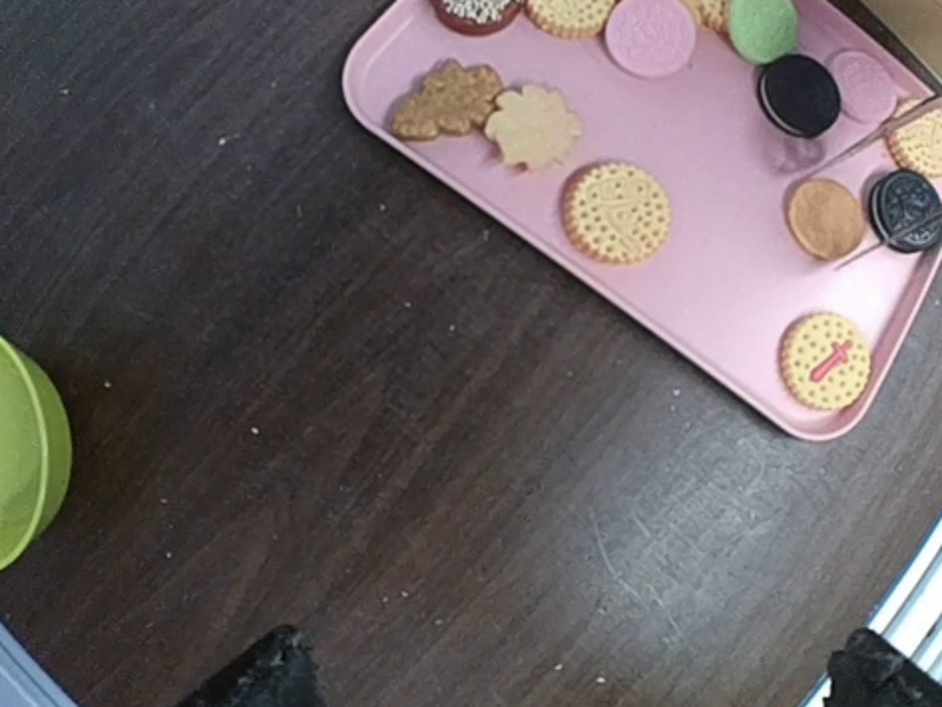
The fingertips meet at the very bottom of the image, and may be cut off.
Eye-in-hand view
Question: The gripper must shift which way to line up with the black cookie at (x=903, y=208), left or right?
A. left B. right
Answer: B

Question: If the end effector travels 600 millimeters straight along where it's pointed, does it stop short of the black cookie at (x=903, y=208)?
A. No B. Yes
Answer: A

